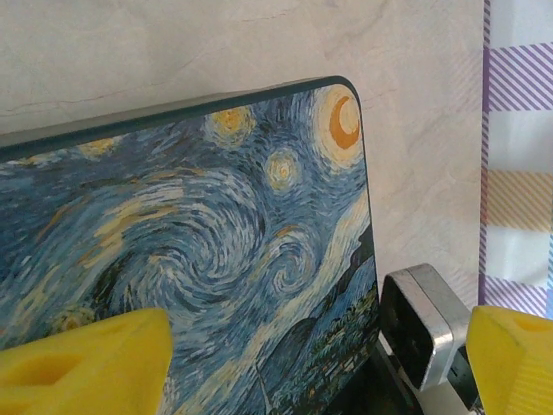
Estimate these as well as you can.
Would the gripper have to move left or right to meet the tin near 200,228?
left

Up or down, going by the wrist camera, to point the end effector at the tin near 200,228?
up

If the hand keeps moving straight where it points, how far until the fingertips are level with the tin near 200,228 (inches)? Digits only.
0.8

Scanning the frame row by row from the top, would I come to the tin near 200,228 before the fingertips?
yes

